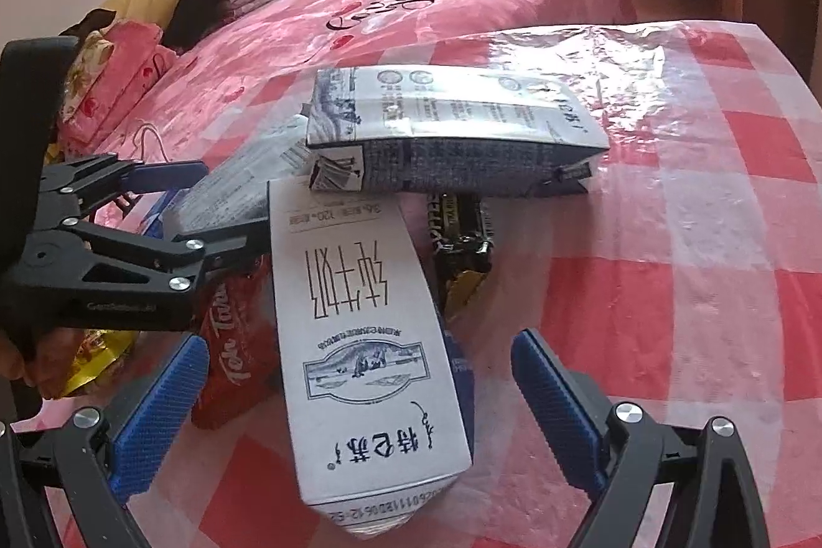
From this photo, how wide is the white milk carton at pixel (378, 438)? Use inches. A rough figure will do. Around 2 in.
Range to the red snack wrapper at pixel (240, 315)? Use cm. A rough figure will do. Around 17 cm.
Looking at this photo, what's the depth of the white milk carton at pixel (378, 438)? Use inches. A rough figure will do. Around 4 in.
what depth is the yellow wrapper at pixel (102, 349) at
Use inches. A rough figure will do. Around 8 in.
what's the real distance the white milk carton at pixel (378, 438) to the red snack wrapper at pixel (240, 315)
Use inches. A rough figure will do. Around 4 in.
